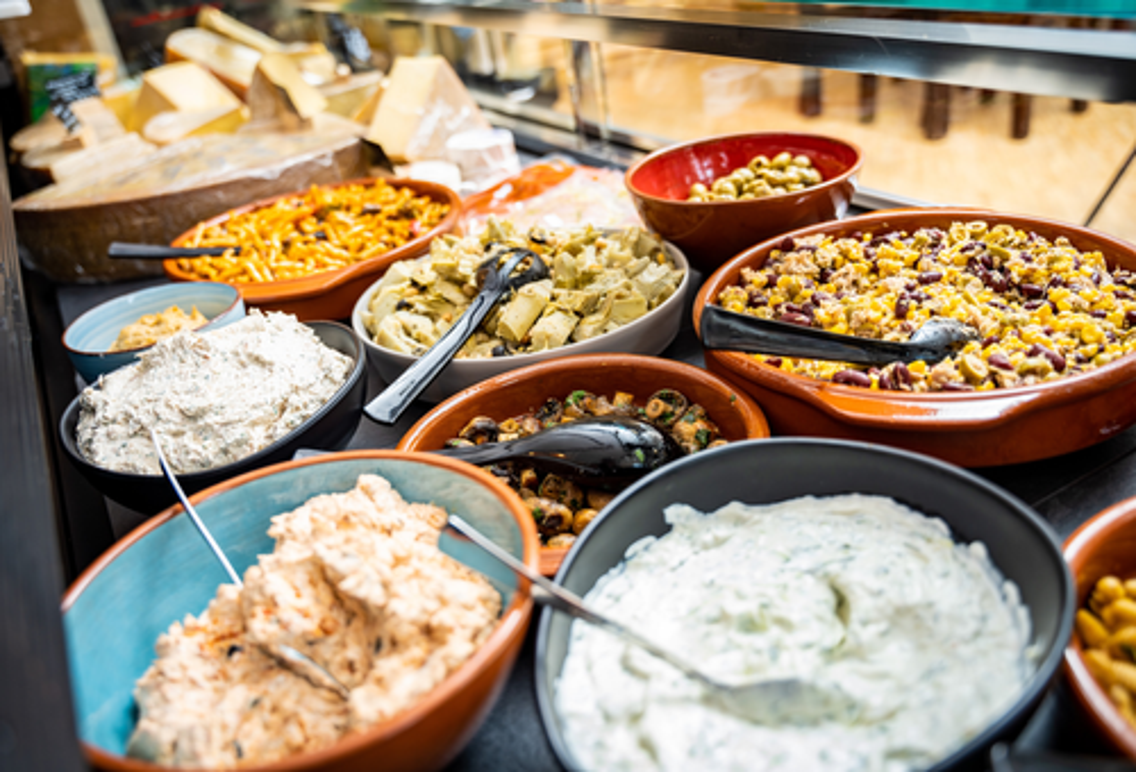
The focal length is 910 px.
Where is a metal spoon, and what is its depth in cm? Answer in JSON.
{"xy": [723, 693], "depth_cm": 38.7}
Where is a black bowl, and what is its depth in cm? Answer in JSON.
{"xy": [285, 448], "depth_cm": 56.7}
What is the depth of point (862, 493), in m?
0.457
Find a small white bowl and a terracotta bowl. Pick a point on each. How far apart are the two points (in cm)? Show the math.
Small white bowl: pixel (487, 368), depth: about 63.8 cm
Terracotta bowl: pixel (598, 382), depth: about 61.6 cm
Gap across the image: about 7.8 cm
Depth gap = 63.8 - 61.6 = 2.2 cm
Total distance = sqrt(gap across the image^2 + depth gap^2) = sqrt(7.8^2 + 2.2^2) = 8.1 cm
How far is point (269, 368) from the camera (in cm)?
62.6
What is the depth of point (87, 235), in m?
1.031
